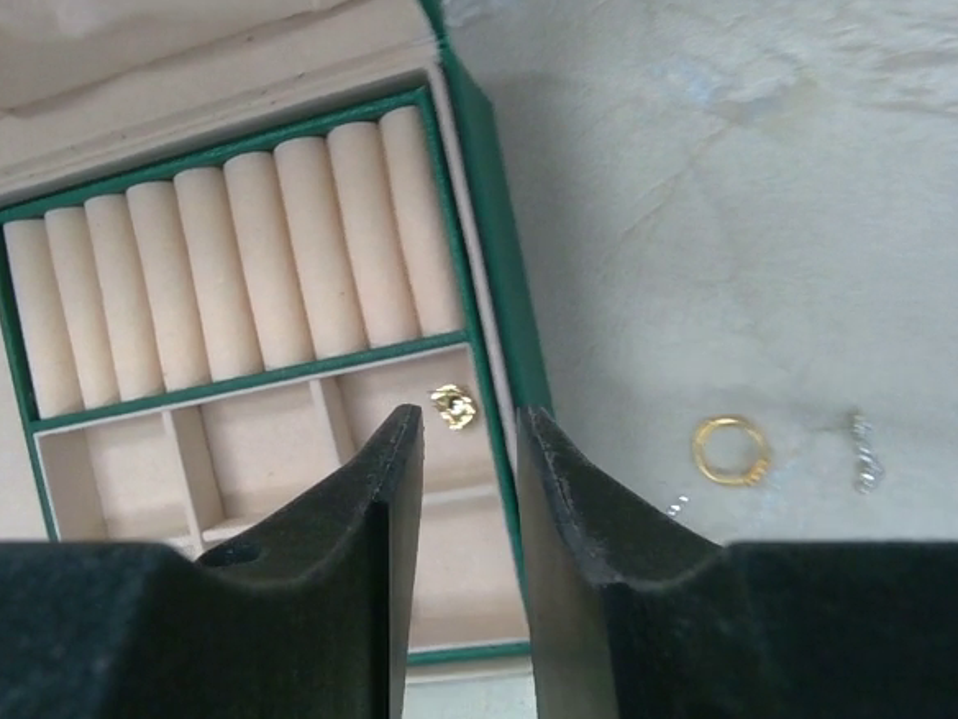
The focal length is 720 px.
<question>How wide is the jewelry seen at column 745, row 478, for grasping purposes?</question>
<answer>0.024 m</answer>
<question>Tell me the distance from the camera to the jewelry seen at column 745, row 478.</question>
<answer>0.232 m</answer>
